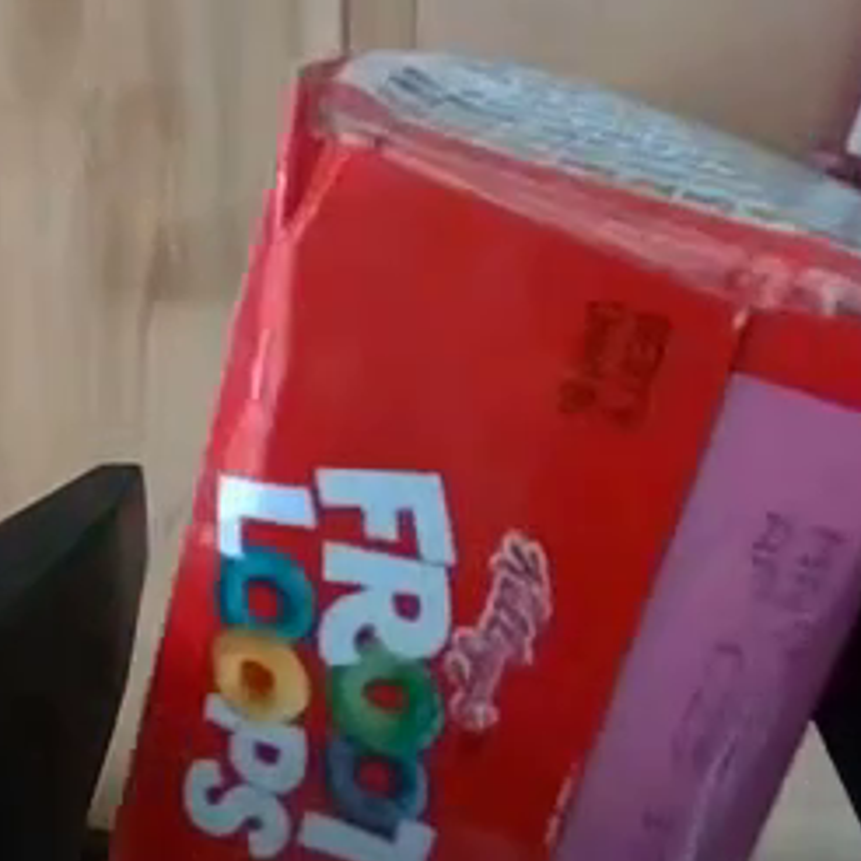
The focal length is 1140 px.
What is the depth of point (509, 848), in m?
0.076
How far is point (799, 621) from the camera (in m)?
0.070
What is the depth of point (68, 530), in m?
0.087
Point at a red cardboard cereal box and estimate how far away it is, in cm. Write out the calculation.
Pixel: (607, 344)
Endpoints: (200, 476), (842, 637)
Size in the image = sqrt((842 - 200)^2 + (637 - 476)^2) = 662 px
True size ≈ 4.2 cm
Distance = focal length * true size / size in the image = 1140 * 4.2 / 662 = 7.2 cm
